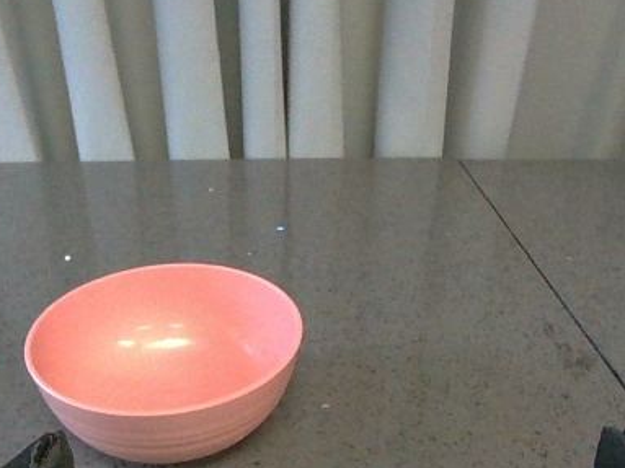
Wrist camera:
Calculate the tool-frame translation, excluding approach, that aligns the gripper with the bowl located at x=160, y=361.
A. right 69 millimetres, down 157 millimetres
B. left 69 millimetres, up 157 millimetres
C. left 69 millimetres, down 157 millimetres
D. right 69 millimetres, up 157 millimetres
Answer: C. left 69 millimetres, down 157 millimetres
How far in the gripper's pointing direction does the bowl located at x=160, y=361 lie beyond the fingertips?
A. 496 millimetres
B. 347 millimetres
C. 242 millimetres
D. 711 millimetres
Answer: C. 242 millimetres
